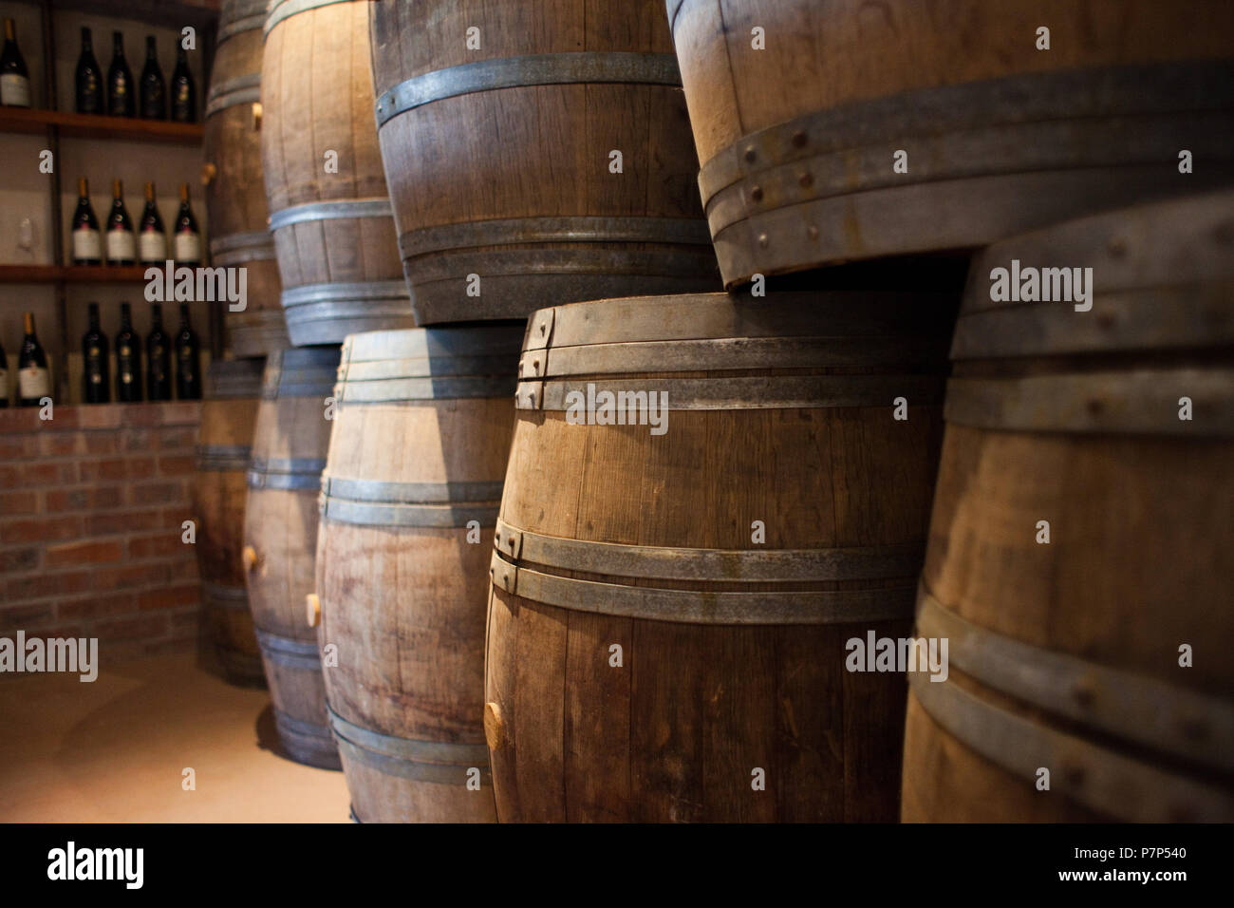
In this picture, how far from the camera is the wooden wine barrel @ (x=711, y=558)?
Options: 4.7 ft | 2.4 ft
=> 4.7 ft
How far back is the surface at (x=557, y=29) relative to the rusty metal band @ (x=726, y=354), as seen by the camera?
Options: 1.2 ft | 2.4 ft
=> 1.2 ft
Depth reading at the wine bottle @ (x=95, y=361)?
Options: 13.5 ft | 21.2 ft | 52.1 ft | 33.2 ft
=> 13.5 ft
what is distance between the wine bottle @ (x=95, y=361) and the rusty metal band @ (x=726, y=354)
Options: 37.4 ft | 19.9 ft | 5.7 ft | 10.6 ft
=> 10.6 ft
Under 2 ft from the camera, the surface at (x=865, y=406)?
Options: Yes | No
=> No
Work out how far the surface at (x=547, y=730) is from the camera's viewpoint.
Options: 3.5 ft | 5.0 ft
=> 5.0 ft
